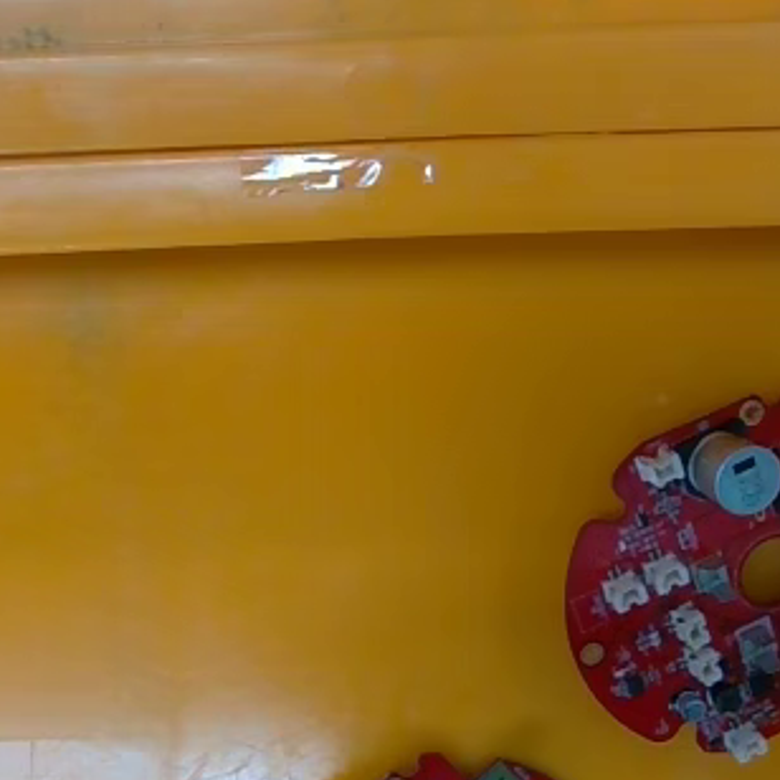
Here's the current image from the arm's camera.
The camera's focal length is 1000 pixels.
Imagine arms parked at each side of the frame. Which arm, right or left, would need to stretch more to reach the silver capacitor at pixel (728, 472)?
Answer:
left
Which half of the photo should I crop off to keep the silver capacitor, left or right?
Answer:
left
